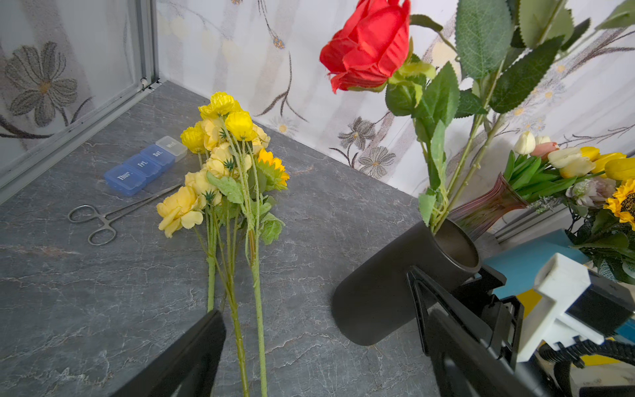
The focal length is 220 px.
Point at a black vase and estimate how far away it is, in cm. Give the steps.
Location: (371, 303)
Opposite edges: (337, 326), (466, 234)
Size in the image = sqrt((466 - 337)^2 + (326 - 234)^2) = 158 px
Real size ≈ 21.4 cm
Distance from the camera = focal length * real size / size in the image = 220 * 21.4 / 158 = 29.8 cm
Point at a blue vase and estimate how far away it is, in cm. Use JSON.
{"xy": [519, 262], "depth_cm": 51.1}
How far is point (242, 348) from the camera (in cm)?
24.4
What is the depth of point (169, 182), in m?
0.351
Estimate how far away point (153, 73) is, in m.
0.495
